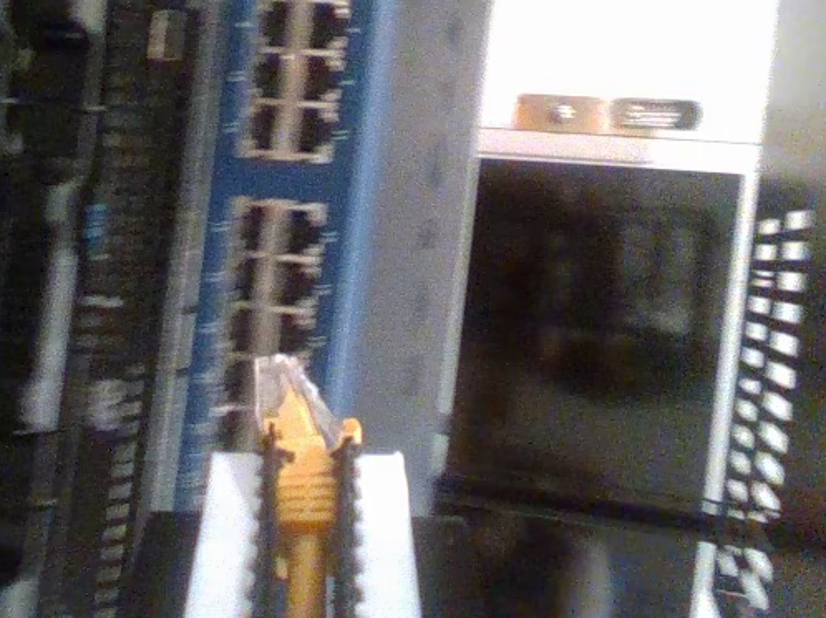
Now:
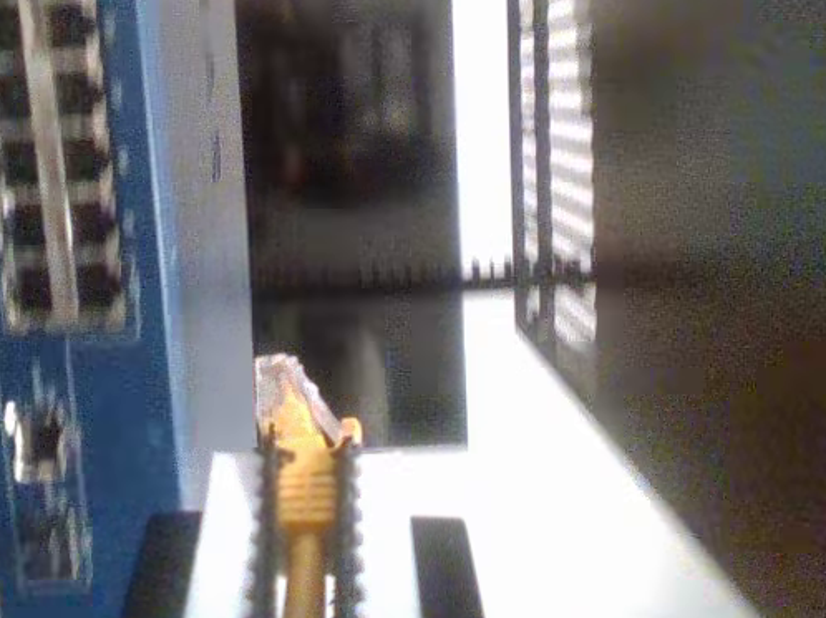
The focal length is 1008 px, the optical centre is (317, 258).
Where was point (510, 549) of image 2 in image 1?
out of view
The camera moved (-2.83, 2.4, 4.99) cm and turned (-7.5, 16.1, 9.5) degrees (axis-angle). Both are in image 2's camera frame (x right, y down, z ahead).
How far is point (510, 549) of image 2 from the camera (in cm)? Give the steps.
Match in image 1: out of view, so can't triangulate
Depth by eye ~ 171.2 cm
